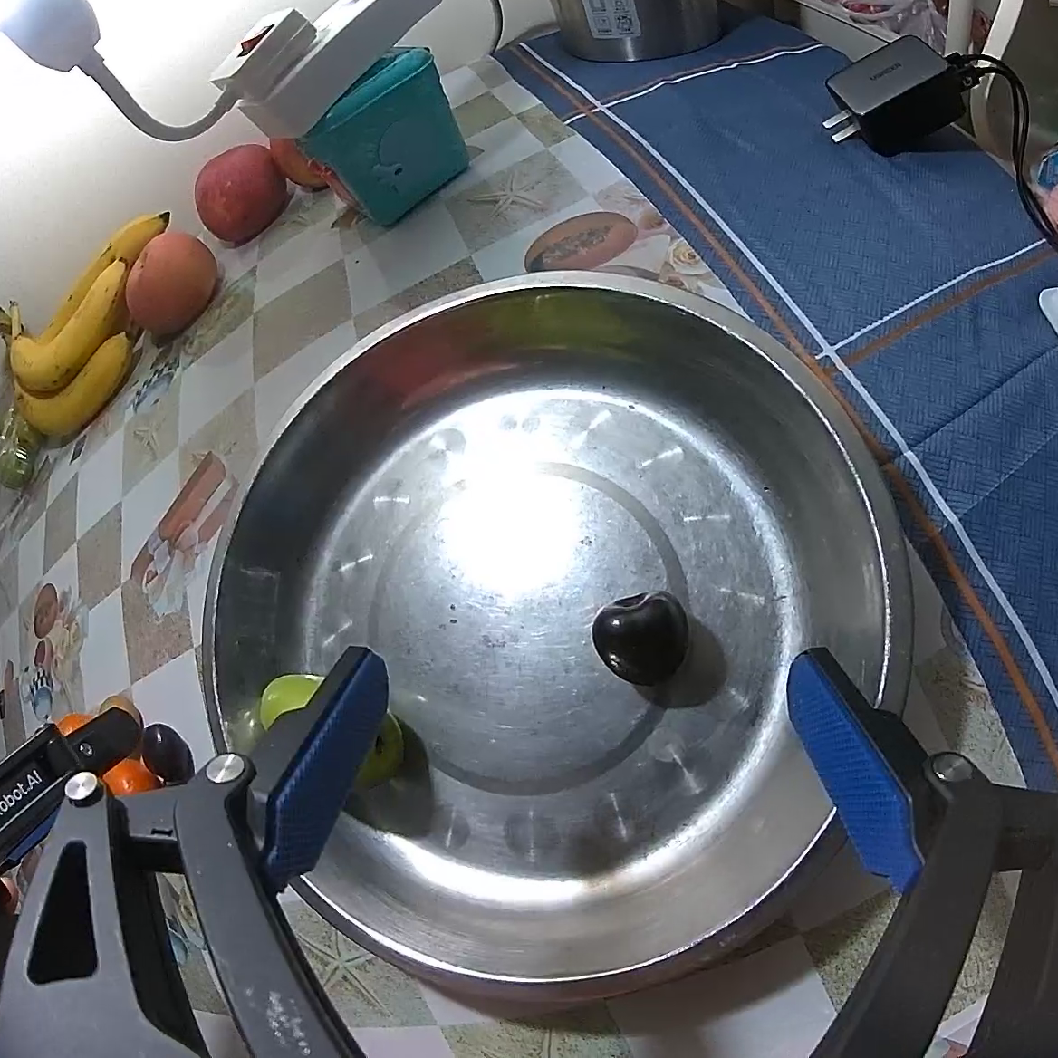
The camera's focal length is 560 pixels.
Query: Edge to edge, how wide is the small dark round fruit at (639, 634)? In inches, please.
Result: About 1.0 in
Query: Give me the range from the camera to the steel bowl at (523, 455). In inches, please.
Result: About 8.0 in
